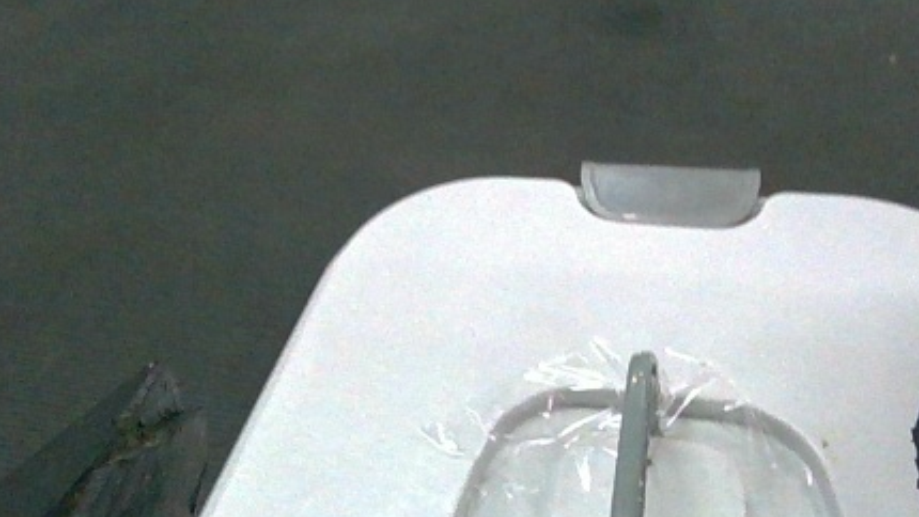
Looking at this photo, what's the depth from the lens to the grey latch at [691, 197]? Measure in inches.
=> 12.4 inches
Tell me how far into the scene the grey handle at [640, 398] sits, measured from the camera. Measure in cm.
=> 23.8 centimeters
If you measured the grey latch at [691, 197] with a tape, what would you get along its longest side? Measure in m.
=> 0.063 meters
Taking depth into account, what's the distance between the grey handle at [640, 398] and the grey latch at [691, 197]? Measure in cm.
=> 10.0 centimeters
